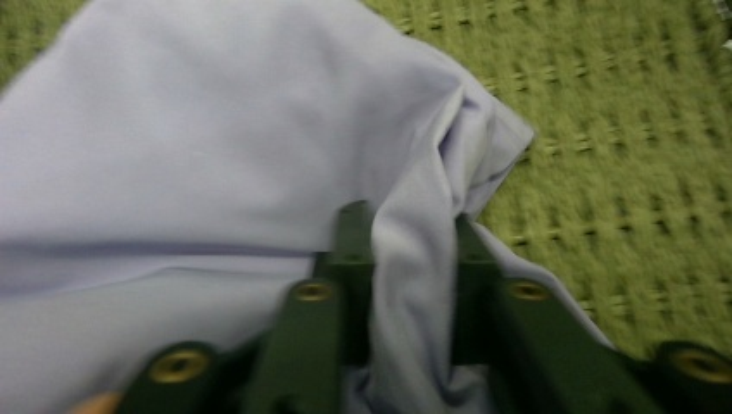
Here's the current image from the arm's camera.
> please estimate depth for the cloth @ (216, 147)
The cloth @ (216, 147) has a depth from the camera of 106 millimetres.
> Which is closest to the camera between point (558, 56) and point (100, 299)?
In the depth comparison of point (558, 56) and point (100, 299), the closer one is point (100, 299).
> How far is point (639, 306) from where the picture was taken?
The camera is separated from point (639, 306) by 107 millimetres.
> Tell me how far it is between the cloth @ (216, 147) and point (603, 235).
The distance separating the cloth @ (216, 147) and point (603, 235) is roughly 116 millimetres.
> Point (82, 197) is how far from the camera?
From where the picture was taken, point (82, 197) is about 101 millimetres away.
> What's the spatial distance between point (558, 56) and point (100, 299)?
Measured point to point, point (558, 56) and point (100, 299) are 153 millimetres apart.
